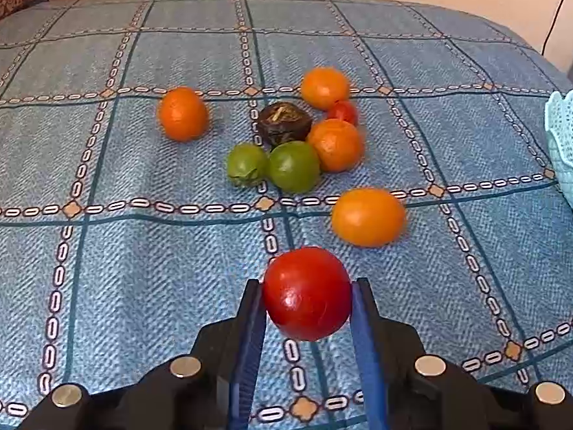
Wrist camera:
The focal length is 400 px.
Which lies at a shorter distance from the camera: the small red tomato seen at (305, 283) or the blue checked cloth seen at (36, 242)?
The small red tomato.
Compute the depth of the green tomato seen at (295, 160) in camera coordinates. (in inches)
Roughly 9.8 in.
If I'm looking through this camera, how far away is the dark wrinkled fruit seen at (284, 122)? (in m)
Roughly 0.286 m.
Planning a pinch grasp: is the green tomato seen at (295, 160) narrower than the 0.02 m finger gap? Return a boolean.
False
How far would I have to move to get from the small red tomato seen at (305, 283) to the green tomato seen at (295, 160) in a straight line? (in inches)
Roughly 5.8 in.
